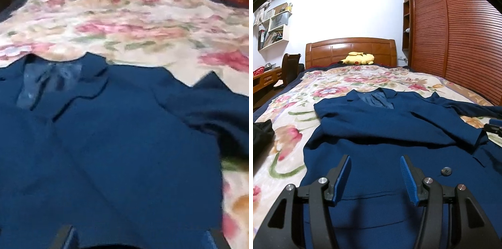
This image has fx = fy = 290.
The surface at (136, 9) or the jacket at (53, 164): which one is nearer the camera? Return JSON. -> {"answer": "jacket at (53, 164)"}
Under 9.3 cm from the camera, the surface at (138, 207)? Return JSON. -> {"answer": false}
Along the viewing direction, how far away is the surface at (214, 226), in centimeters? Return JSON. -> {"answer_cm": 19.1}
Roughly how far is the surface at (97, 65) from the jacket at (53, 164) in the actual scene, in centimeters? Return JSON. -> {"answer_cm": 26.2}
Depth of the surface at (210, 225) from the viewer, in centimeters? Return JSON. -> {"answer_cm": 19.2}
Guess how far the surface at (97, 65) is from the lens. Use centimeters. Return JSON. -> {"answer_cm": 47.4}
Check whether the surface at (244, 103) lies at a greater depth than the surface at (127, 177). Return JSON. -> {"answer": true}
